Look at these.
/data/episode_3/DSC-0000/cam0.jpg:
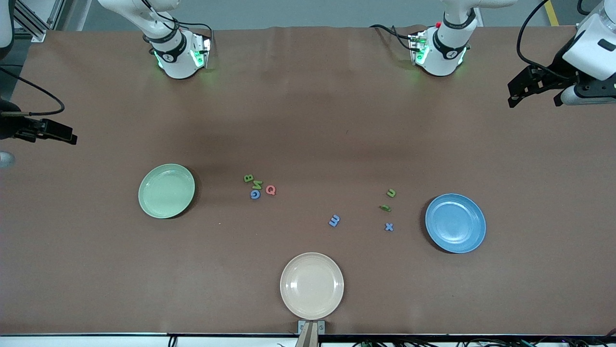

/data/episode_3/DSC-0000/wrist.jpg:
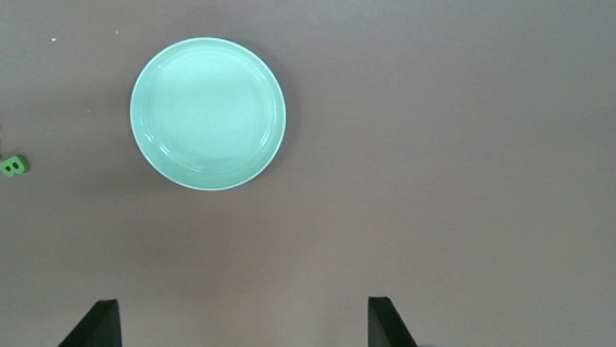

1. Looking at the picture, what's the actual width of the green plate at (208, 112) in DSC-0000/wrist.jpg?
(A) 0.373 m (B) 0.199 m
B
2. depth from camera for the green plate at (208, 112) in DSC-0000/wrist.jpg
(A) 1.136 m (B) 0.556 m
B
